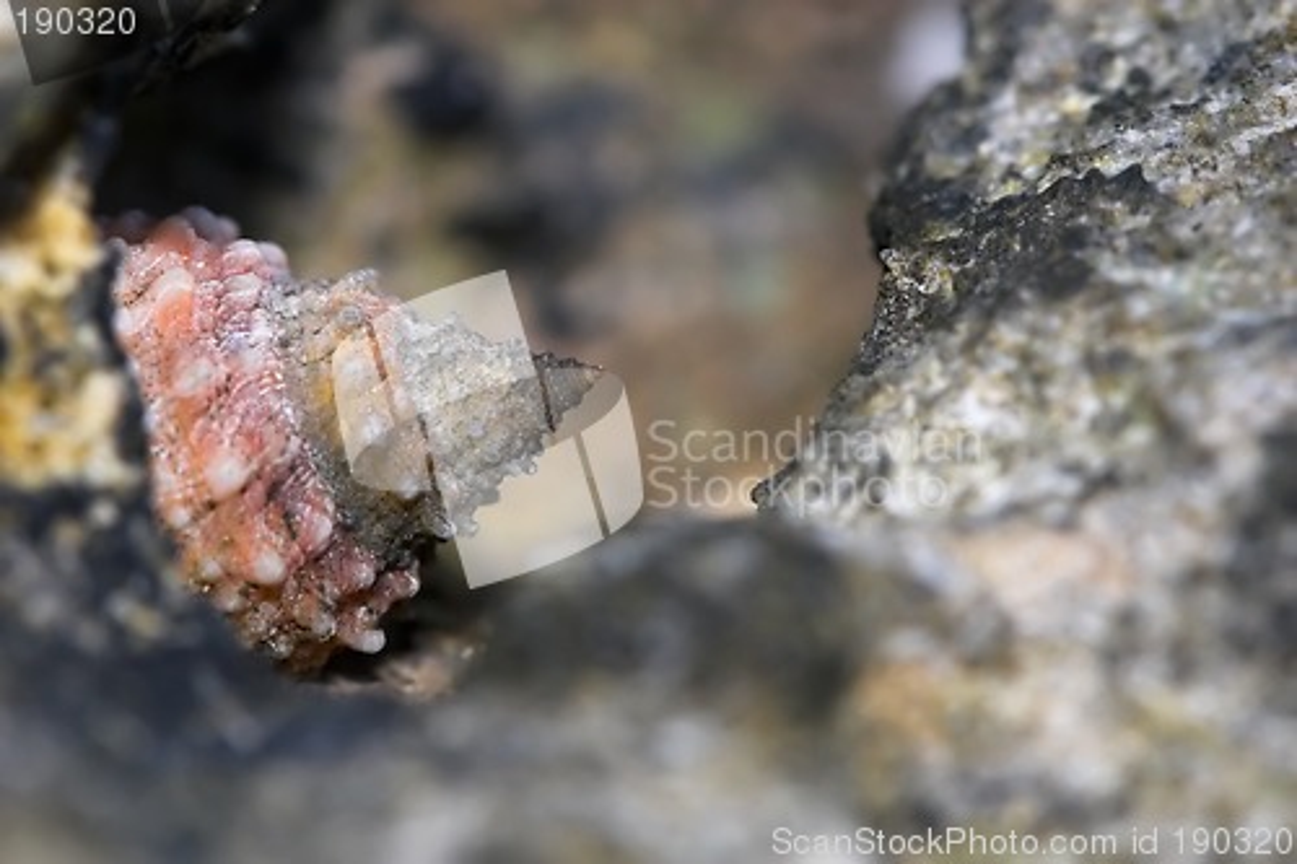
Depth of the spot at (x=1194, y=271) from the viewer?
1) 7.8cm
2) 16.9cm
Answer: 1)
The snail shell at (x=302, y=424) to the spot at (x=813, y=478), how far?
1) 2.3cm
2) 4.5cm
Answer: 1)
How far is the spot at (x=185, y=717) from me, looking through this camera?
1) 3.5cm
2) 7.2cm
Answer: 2)
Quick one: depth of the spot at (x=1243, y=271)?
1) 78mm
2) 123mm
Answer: 1)
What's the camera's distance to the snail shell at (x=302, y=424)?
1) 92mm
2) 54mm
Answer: 1)
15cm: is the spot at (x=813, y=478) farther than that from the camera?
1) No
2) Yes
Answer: 1)
